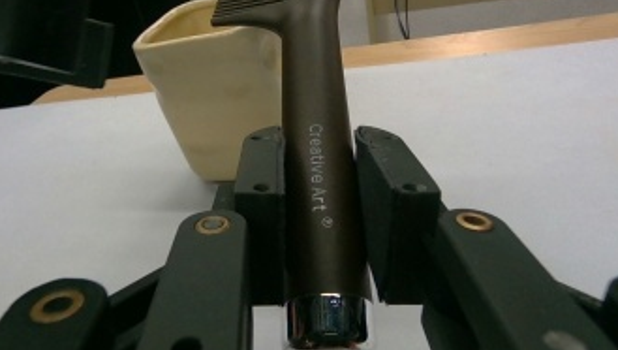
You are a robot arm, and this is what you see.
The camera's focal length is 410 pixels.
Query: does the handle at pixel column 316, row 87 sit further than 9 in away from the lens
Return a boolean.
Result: False
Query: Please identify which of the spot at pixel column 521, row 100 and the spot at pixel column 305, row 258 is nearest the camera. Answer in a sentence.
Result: The spot at pixel column 521, row 100 and the spot at pixel column 305, row 258 differ in depth, and the closer of them is the spot at pixel column 305, row 258.
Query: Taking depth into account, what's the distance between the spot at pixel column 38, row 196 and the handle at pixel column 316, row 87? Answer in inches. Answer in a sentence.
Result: From the spot at pixel column 38, row 196 to the handle at pixel column 316, row 87 it is 13.2 in.
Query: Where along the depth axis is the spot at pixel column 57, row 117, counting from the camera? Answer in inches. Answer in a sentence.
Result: The z-distance from the camera to the spot at pixel column 57, row 117 is 18.7 in.
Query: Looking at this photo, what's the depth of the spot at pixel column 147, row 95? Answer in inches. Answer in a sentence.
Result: The camera's distance to the spot at pixel column 147, row 95 comes out to 18.5 in.
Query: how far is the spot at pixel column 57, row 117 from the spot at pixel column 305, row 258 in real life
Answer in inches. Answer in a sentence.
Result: Taking depth into account, the spot at pixel column 305, row 258 and the spot at pixel column 57, row 117 are 19.8 in apart.
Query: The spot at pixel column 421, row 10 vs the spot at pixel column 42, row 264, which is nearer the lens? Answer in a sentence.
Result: In this photo, of the spot at pixel column 421, row 10 and the spot at pixel column 42, row 264, the one closer to the camera is the spot at pixel column 42, row 264.
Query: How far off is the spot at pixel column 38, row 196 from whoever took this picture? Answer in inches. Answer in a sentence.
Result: The distance between the lens and the spot at pixel column 38, row 196 is 13.3 in.
